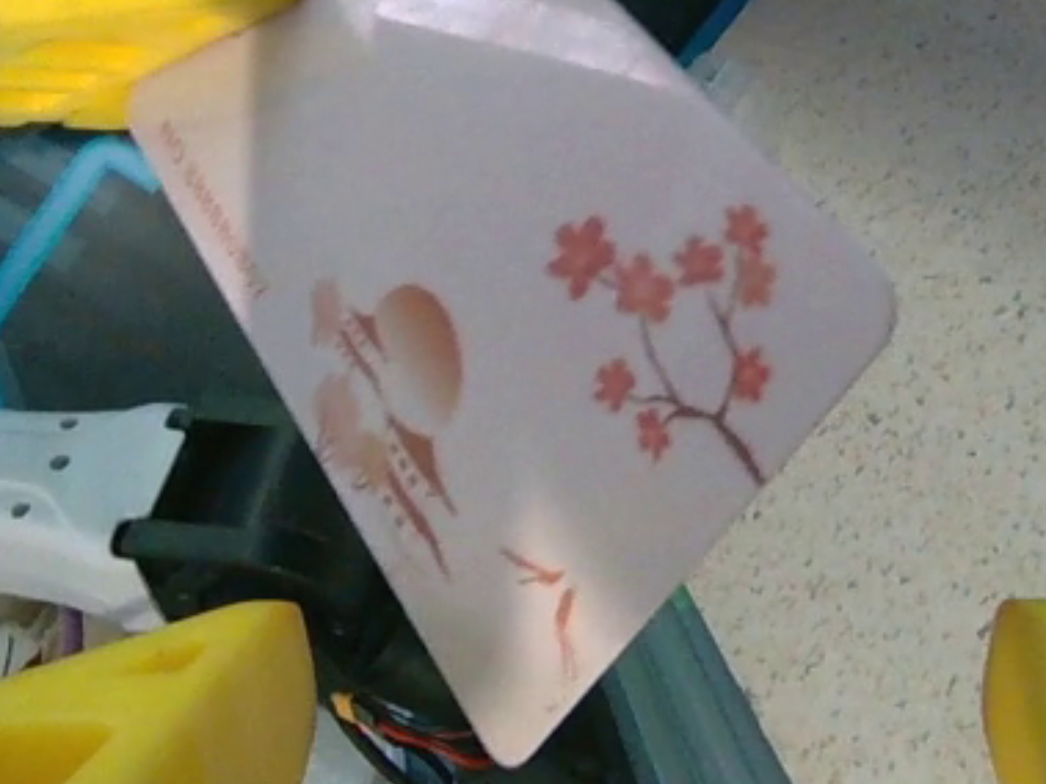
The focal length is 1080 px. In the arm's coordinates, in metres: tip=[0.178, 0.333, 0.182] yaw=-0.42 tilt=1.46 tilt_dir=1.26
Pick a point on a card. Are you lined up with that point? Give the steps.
Card: pixel (517, 327)
Where the gripper would land if lowered straight down: (646, 658)
Offset right in the picture ≈ 0.016 m (as if seen from straight overhead; perspective puts the point's pixel left of the landing spot)
Offset up in the picture ≈ 0.007 m
Picture right, in the arm's axes = (cos(yaw), sin(yaw)) = (cos(-0.42), sin(-0.42)) = (0.913, -0.408)
Picture up, in the arm's axes = (-sin(yaw), cos(yaw)) = (0.408, 0.913)
Move = offset right × picture right + offset up × picture up = 0.016 × (0.913, -0.408) + 0.007 × (0.408, 0.913) = (0.017, 0.000) m
Goal = tip + move = (0.178, 0.333) + (0.017, 0.000) = (0.195, 0.333) m
Length of the move = √(0.017² + 0.000²) = 0.017 m
Lined up (within 0.02 m)? 0.017 < 0.02, so yes
